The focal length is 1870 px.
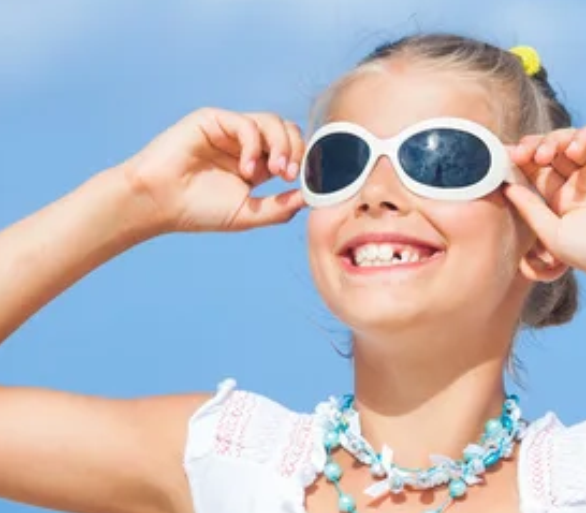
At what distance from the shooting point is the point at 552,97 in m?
3.10

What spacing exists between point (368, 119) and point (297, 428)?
0.48 m

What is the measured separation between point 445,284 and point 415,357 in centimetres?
14

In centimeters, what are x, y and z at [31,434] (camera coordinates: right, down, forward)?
(-38, 26, 276)

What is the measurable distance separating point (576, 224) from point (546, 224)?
0.14 ft

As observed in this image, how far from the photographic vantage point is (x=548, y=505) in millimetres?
2597

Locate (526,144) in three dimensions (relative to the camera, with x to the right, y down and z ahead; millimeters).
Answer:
(344, -165, 2744)

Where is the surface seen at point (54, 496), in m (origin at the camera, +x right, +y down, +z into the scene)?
(-0.35, 0.36, 2.79)

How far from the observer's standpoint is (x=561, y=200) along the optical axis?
2.76m

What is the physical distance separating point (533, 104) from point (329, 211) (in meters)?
0.44

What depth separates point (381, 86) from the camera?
9.26 ft

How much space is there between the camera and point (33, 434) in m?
2.76

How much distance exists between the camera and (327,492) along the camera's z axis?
108 inches

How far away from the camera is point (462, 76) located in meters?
2.84

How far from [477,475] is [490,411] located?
5.0 inches

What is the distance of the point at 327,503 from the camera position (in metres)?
2.72

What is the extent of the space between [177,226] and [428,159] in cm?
44

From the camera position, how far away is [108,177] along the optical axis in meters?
2.88
